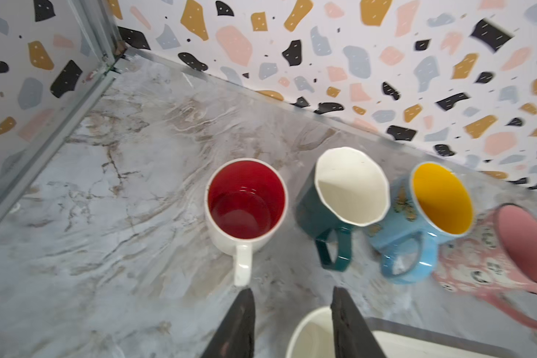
**Question:** 30 cm forward along the gripper axis — would that still leave it short of the pink mug @ [506, 258]? (Y/N)
**Answer:** N.

**Question:** How far should you strafe to line up with the white mug @ [245, 191], in centimeters?
**Answer:** Maybe 6.4 cm left.

**Question:** How far is the pink mug @ [506, 258] laterally from where the fingertips are, in centimeters?
**Answer:** For the pink mug @ [506, 258]: 22.6 cm right.

**Question:** Going 10 cm along the direction the fingers point: short of the white mug @ [245, 191] still? (Y/N)
**Answer:** Y.

